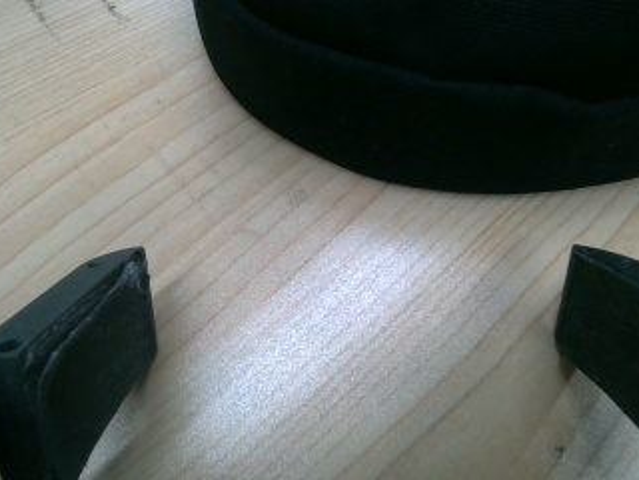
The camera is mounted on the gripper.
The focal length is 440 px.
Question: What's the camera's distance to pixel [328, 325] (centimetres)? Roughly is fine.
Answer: Roughly 11 centimetres.

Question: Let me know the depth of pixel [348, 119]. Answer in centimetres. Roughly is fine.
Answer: Roughly 12 centimetres.

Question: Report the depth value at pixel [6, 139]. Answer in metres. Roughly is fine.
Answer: Roughly 0.14 metres.

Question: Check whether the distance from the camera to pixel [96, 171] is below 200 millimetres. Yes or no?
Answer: Yes.

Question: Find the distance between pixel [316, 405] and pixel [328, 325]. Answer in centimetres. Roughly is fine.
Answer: Roughly 2 centimetres.

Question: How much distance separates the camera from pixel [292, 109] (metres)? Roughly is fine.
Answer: Roughly 0.13 metres.

